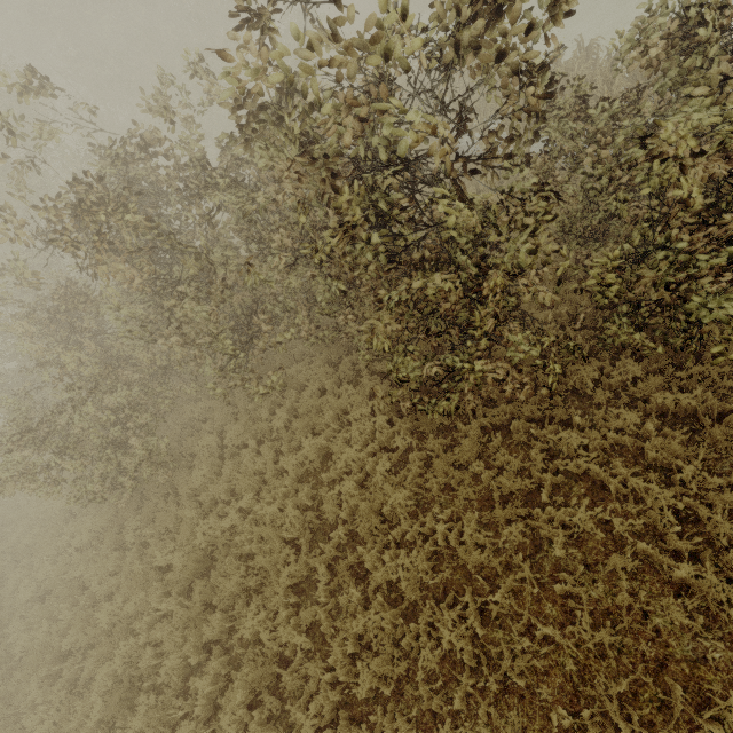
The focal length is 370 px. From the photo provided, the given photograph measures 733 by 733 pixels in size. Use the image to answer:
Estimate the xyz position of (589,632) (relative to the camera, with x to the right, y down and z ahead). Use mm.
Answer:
(2973, 3553, 4891)

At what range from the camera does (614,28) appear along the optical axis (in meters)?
15.8

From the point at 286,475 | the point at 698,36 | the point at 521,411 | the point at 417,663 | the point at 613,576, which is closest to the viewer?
the point at 698,36

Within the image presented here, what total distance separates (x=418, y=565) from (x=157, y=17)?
109 feet

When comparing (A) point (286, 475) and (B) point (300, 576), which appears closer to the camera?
(B) point (300, 576)

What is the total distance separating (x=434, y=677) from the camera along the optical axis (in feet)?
17.6

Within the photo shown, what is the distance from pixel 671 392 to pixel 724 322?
3021 mm

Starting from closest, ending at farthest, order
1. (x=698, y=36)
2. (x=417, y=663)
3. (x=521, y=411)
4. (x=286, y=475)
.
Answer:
1. (x=698, y=36)
2. (x=417, y=663)
3. (x=521, y=411)
4. (x=286, y=475)

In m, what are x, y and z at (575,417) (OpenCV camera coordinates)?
(3.60, 0.88, 6.32)

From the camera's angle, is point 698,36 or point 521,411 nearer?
point 698,36

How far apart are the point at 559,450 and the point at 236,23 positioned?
32541 millimetres

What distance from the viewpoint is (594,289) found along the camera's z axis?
4430 millimetres

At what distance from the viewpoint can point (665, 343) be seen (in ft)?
21.7

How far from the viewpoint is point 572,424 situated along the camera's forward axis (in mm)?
6531

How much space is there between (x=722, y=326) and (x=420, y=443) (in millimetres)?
5603

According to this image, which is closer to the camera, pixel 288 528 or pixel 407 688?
pixel 407 688

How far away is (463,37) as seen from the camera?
3086 millimetres

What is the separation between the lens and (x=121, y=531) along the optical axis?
10.4 m

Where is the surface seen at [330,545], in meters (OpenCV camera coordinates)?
(-0.69, 3.45, 7.05)

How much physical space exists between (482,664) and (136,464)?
8.57 metres

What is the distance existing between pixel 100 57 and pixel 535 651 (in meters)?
29.6

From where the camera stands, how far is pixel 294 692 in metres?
6.07

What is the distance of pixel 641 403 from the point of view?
5941 millimetres
